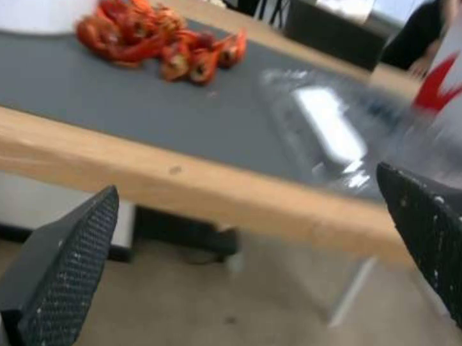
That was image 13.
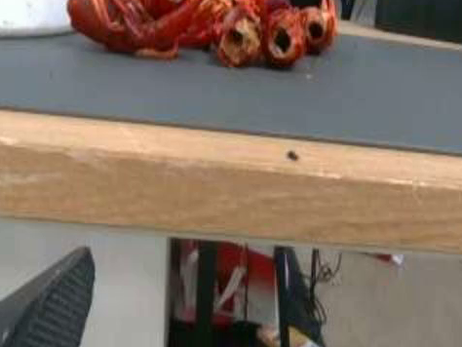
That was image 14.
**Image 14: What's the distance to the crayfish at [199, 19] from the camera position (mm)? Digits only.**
304

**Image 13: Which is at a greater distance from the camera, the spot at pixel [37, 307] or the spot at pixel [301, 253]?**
spot at pixel [301, 253]

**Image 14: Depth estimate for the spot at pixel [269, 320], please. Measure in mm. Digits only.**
1247

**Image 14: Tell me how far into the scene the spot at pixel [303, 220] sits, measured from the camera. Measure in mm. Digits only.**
170

